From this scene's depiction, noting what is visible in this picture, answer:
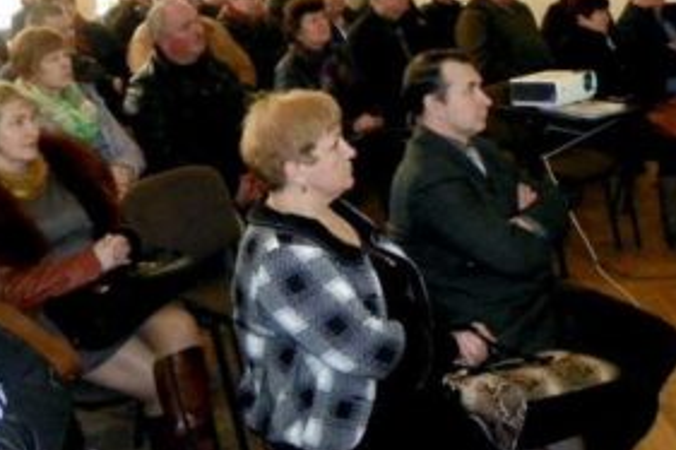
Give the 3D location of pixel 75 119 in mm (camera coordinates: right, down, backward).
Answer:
(-921, -377, -4549)

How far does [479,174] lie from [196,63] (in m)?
2.21

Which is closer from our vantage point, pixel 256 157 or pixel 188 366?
pixel 256 157

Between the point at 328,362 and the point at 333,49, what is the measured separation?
3.70m

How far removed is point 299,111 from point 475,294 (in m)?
0.69

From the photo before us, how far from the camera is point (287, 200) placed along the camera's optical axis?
8.74 ft

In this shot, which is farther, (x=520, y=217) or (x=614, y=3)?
(x=614, y=3)

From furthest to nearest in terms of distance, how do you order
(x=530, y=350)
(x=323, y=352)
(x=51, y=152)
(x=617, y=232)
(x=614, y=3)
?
(x=614, y=3) > (x=617, y=232) > (x=51, y=152) > (x=530, y=350) > (x=323, y=352)

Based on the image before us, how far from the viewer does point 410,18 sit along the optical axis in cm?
692

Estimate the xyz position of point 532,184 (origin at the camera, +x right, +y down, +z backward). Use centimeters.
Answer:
(54, -11, -342)

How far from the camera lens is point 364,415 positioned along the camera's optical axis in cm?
254

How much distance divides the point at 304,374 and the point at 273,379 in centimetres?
9

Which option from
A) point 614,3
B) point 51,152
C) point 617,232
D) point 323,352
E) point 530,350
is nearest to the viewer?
point 323,352

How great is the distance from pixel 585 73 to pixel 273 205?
3.07 metres

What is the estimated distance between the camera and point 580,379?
109 inches

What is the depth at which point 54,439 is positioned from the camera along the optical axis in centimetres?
227

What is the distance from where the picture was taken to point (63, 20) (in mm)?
6675

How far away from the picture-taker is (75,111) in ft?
15.0

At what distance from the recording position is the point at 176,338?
3518mm

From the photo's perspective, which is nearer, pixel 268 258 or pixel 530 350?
pixel 268 258

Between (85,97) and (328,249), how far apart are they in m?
2.52

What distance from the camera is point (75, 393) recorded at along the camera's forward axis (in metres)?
3.57

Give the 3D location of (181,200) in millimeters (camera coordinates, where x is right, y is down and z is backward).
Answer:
(-474, -75, -3906)
